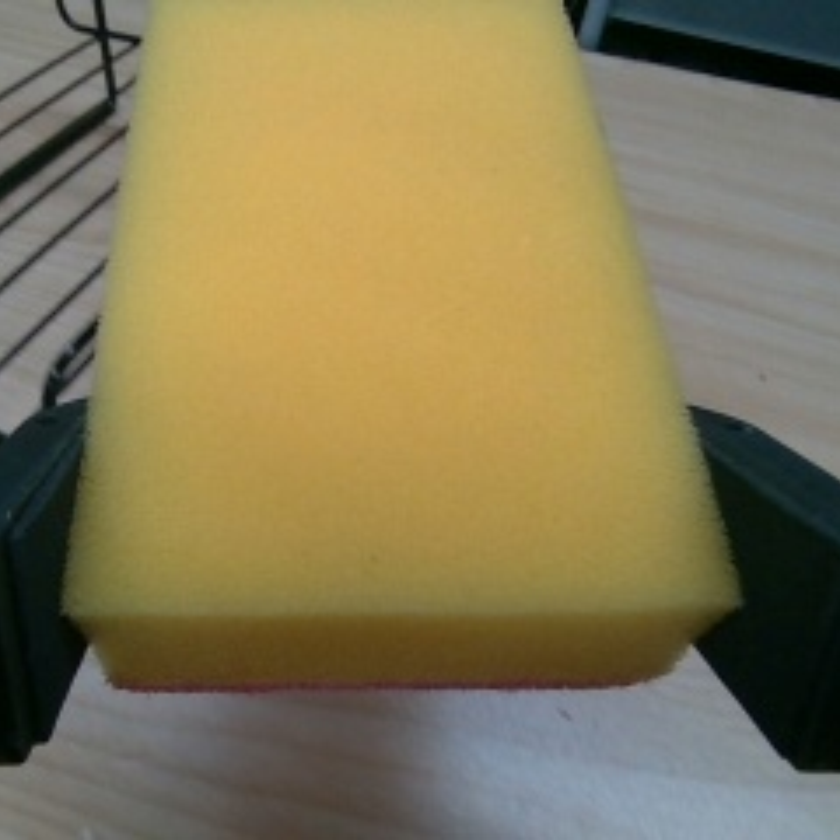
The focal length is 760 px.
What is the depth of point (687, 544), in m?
0.07
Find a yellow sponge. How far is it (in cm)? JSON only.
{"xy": [393, 498], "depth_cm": 7.3}
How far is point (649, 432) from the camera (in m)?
0.08
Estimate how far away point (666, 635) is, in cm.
7.4
